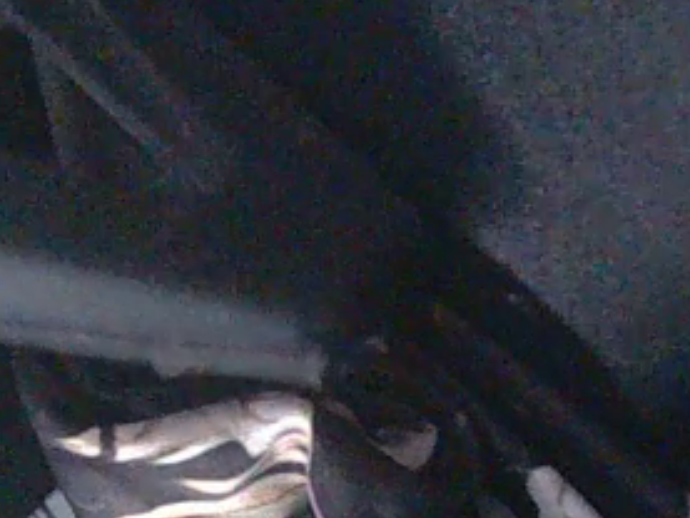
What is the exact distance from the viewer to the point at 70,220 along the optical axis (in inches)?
2.76

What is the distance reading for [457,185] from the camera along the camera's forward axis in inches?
2.93

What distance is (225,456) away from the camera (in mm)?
90

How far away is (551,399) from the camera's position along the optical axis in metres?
0.072

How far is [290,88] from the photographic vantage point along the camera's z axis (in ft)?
0.284

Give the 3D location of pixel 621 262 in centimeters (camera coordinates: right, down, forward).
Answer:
(1.8, 0.0, 6.4)

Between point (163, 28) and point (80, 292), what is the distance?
28 millimetres

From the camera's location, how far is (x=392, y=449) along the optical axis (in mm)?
77

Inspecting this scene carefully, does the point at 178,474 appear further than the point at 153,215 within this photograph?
Yes

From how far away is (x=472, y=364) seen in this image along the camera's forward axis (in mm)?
77

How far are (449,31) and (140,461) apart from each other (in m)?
0.050

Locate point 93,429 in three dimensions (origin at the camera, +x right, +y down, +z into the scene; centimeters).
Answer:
(-2.4, 1.6, 9.4)

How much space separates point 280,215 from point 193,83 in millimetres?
15

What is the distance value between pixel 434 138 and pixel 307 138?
1.1cm

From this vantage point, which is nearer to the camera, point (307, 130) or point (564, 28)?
point (564, 28)

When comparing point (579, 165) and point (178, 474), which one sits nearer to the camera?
point (579, 165)

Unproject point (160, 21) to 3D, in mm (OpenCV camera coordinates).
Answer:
(-16, -21, 87)

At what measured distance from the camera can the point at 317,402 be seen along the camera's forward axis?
82 millimetres

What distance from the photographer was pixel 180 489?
0.092 m
